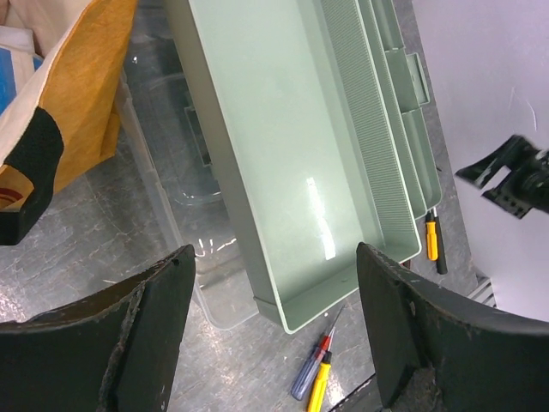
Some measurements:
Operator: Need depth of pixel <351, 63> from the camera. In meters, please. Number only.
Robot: 0.326
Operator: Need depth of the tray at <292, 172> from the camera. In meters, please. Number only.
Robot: 0.302
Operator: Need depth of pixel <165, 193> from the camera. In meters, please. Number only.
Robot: 0.430
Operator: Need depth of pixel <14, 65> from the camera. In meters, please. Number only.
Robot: 0.277
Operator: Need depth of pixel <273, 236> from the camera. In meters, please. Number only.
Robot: 0.288
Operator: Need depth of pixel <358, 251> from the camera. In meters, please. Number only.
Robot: 0.144
